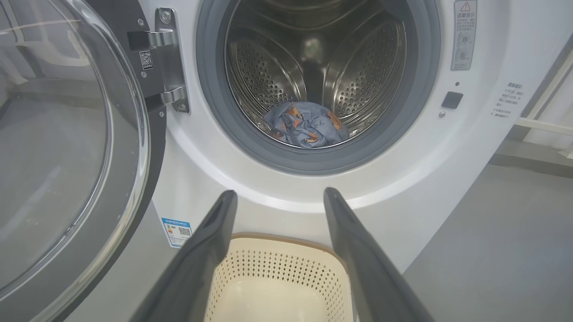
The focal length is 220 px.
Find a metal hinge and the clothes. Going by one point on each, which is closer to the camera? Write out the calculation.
Metal hinge: pixel (173, 57), depth ≈ 29.0 cm
Clothes: pixel (307, 125), depth ≈ 44.4 cm
Depths: 29.0 < 44.4
Closer to the camera: metal hinge
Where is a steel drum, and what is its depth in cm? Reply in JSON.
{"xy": [314, 67], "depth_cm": 61.0}
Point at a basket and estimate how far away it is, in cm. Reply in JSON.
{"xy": [277, 282], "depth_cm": 50.5}
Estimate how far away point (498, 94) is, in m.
0.269
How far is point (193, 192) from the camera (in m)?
0.419
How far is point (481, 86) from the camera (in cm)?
27.7
